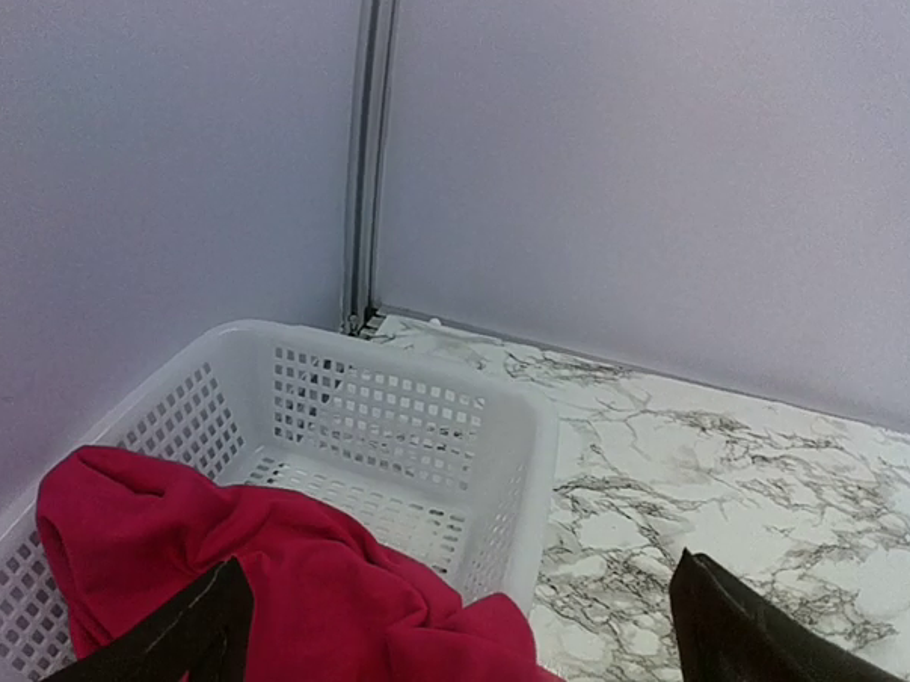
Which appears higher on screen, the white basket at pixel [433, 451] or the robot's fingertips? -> the white basket at pixel [433, 451]
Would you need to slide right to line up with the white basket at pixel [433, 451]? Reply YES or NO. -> NO
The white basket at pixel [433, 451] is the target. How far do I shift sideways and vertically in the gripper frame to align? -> left by 0.7 inches, down by 5.6 inches
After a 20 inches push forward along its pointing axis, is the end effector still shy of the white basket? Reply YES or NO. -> NO
